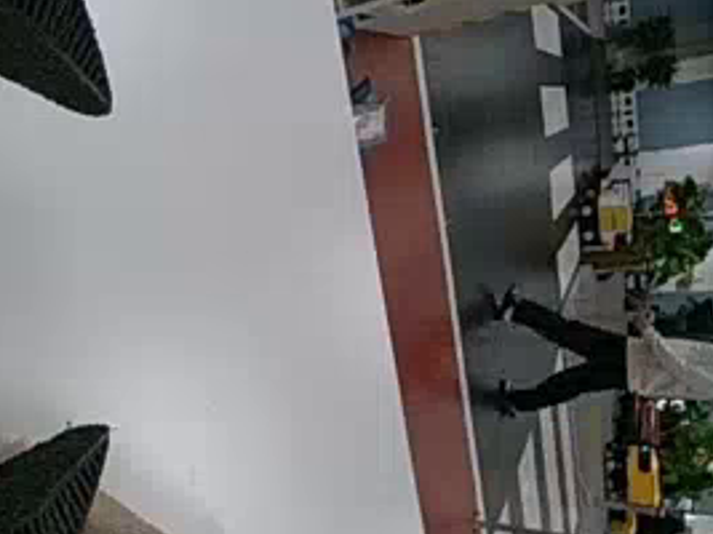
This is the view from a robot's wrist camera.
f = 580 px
depth of the spot at 676,65
a) 12.2 metres
b) 17.1 metres
c) 33.7 metres
d) 24.0 metres
Answer: a
What's the depth of the spot at 671,190 in this frame?
a) 5.2 metres
b) 17.8 metres
c) 9.7 metres
Answer: c
which of the spot at 214,452 and the spot at 519,447 does the camera see from farther away
a) the spot at 214,452
b) the spot at 519,447
Answer: b
So which is further, the spot at 471,377 or the spot at 700,252?
a) the spot at 471,377
b) the spot at 700,252
Answer: b
please estimate depth for the spot at 471,393
a) 3.7 metres
b) 1.7 metres
c) 2.5 metres
Answer: a
Say how far the spot at 519,447 is from the spot at 671,190.
a) 6.9 metres
b) 4.6 metres
Answer: a
